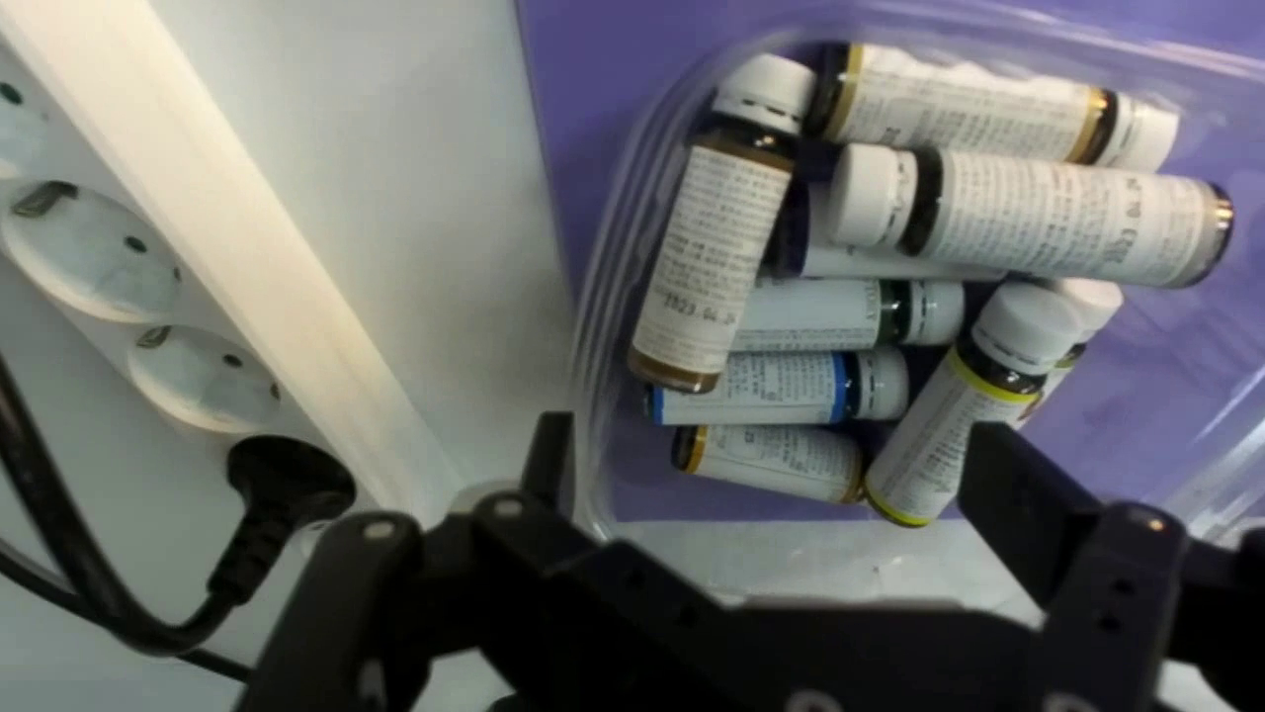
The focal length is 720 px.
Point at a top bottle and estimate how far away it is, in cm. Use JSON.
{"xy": [897, 102], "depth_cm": 15.1}
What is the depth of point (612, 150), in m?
0.19
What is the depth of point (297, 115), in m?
0.19
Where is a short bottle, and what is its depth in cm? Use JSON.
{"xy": [739, 164], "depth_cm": 15.4}
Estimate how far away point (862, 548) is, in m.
0.29
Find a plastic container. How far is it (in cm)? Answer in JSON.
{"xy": [1148, 426], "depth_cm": 24.0}
